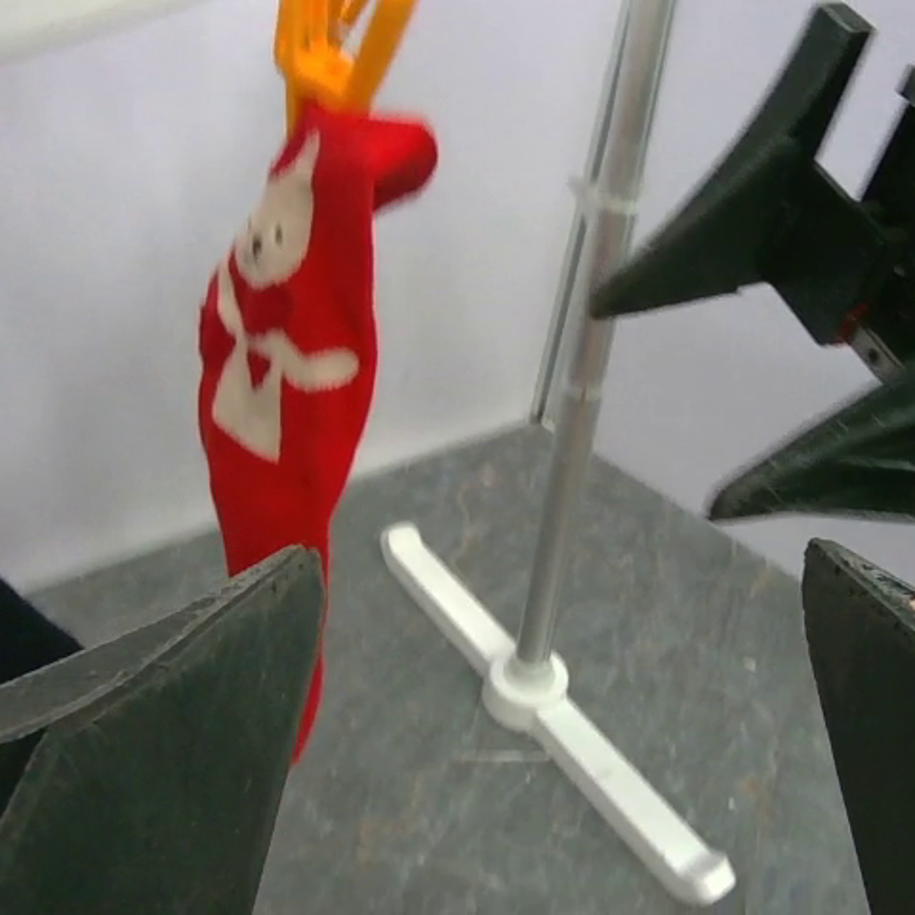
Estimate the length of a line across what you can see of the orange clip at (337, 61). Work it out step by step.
Actual size ~ 2.8 cm
Endpoints: (277, 61), (391, 61)
Apparent size = 391 - 277 = 114 px
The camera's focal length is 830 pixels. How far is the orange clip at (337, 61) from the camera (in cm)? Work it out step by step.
Depth = focal length * actual size / apparent size = 830 * 2.8 / 114 = 20.4 cm
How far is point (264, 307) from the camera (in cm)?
20.7
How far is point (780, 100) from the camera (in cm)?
26.7
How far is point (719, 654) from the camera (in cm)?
68.0
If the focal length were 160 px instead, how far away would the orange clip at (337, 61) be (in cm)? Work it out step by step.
Depth = focal length * actual size / apparent size = 160 * 2.8 / 114 = 3.9 cm
